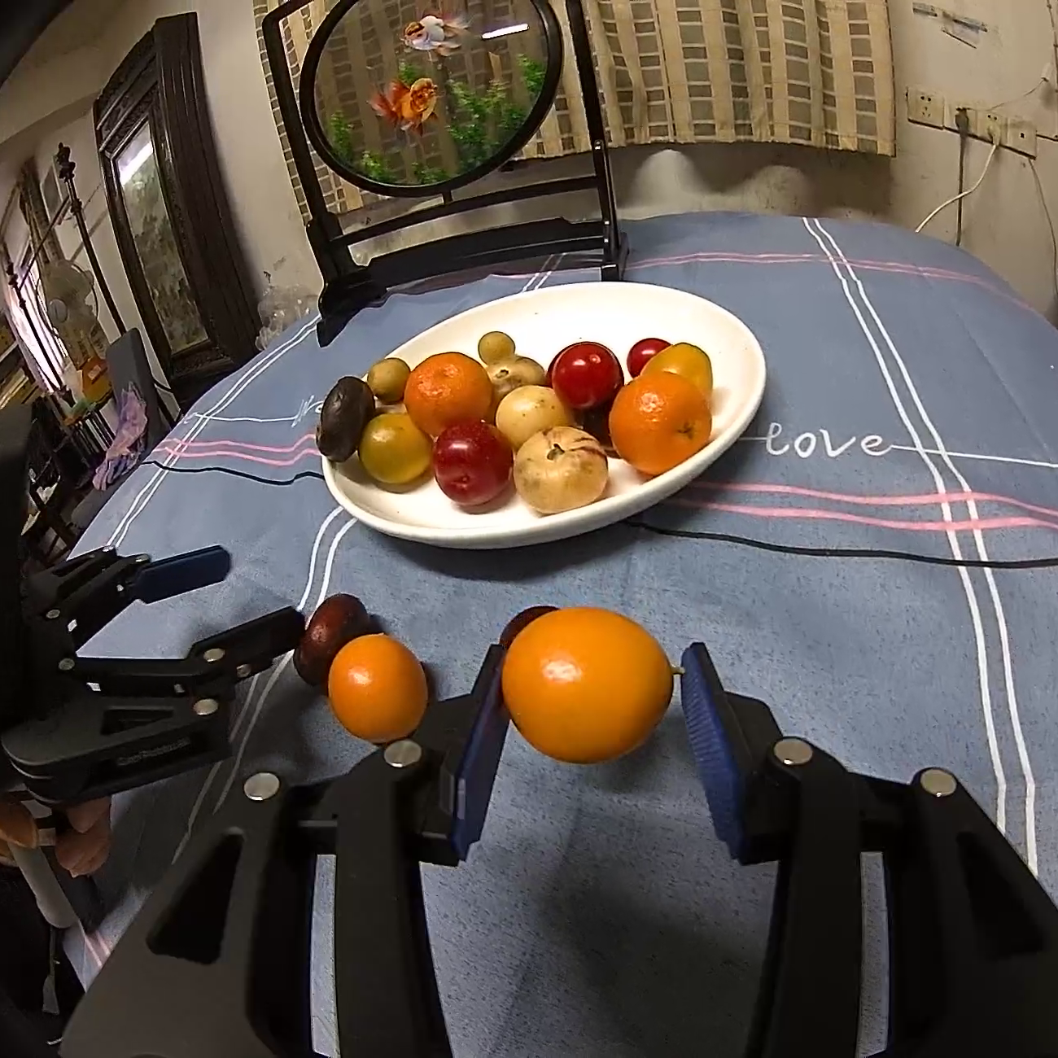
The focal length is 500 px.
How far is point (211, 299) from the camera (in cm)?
107.8
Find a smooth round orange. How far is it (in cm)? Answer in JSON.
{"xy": [587, 681], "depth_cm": 9.4}
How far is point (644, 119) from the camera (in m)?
0.780
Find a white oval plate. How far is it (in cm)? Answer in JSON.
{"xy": [614, 313], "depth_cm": 34.0}
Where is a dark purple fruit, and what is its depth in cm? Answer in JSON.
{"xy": [343, 618], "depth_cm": 18.3}
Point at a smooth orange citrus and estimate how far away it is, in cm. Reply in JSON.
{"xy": [658, 420], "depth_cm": 20.3}
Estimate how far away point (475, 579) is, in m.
0.215
